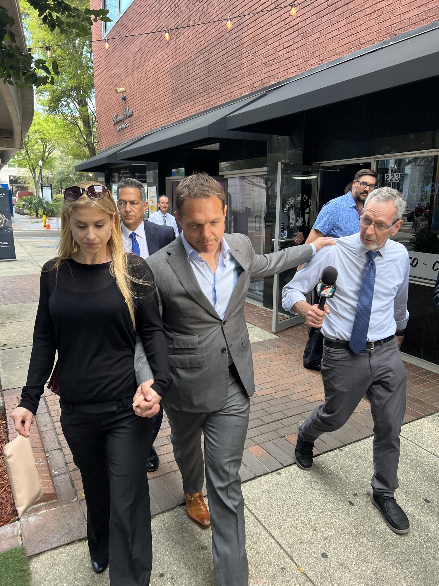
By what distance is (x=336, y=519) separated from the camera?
281cm

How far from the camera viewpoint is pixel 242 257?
2.38 metres

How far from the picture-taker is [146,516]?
2.13 metres

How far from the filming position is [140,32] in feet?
42.0

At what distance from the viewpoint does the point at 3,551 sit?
2.55 m

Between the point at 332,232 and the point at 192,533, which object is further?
the point at 332,232

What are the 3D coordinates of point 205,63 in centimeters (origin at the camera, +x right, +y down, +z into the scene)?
(-32, -509, 961)

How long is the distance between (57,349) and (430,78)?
4418 mm

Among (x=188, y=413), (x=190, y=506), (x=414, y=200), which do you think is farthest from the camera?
(x=414, y=200)

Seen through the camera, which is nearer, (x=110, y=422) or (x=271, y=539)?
(x=110, y=422)

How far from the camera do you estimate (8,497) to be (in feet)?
10.1

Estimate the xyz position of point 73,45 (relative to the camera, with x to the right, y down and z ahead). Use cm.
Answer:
(-621, -1051, 1844)

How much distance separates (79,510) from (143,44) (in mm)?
13185

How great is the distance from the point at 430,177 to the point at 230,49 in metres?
5.31

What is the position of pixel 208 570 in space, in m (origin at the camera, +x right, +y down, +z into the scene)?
(-0.06, 1.54, 2.40)

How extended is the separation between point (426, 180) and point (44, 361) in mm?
5019

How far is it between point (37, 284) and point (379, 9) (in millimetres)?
8924

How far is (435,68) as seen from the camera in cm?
363

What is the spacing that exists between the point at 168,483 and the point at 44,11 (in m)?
4.01

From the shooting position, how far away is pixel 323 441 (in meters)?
3.71

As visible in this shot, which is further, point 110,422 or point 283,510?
point 283,510

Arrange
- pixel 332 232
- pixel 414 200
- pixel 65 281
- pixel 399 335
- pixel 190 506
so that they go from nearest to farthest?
1. pixel 65 281
2. pixel 190 506
3. pixel 399 335
4. pixel 332 232
5. pixel 414 200

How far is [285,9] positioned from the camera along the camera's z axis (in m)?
7.06
